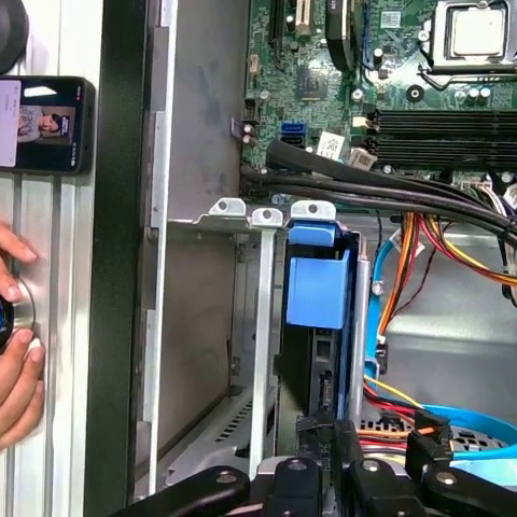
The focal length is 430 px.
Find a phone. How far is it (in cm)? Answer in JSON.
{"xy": [25, 123], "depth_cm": 35.5}
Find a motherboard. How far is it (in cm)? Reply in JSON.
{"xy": [422, 88], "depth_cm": 29.1}
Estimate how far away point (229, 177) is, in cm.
30.1
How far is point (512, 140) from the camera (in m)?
0.279
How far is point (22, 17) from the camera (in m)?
0.361
